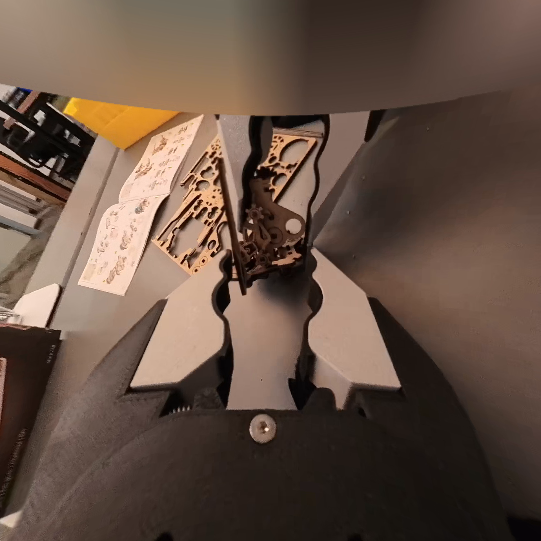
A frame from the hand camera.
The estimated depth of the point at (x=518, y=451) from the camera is 3.8 inches.
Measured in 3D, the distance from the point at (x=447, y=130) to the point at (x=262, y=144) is 5.3 inches.
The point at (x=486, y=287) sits 4.8 inches from the camera.
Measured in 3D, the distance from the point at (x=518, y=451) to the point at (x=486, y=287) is 2.9 inches.
